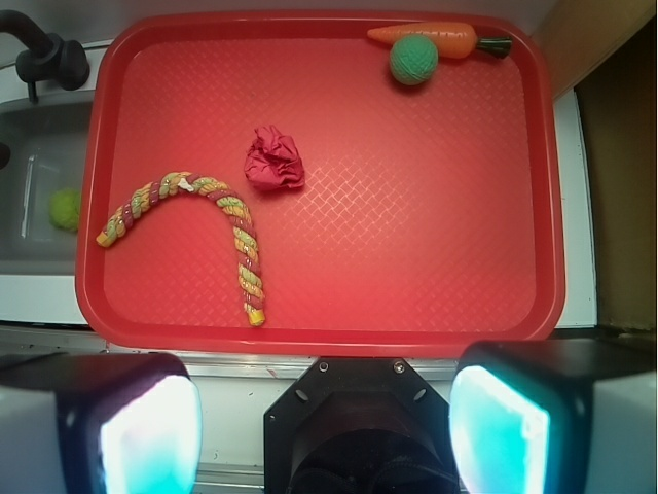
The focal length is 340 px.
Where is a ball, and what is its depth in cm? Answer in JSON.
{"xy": [413, 60], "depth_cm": 28.3}
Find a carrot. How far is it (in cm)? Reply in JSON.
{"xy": [437, 39], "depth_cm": 29.0}
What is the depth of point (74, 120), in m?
0.323
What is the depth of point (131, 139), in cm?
30.5
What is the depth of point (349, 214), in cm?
29.5
